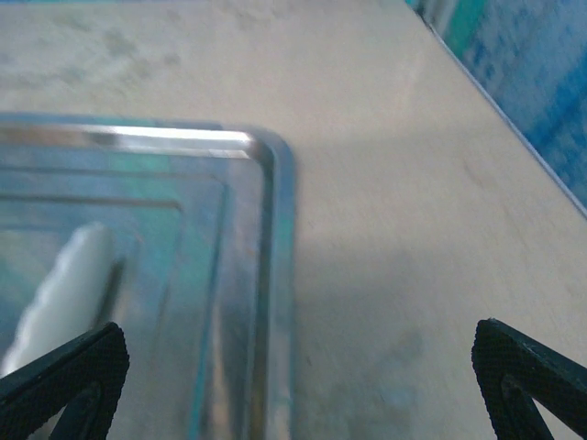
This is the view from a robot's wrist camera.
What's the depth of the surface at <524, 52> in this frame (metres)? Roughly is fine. 0.34 metres.
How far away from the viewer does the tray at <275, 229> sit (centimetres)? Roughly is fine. 21 centimetres.
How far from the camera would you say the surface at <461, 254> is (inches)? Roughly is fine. 9 inches.
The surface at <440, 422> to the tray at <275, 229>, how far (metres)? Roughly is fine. 0.13 metres.
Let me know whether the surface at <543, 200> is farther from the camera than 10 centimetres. Yes.
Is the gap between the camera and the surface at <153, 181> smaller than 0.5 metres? Yes.
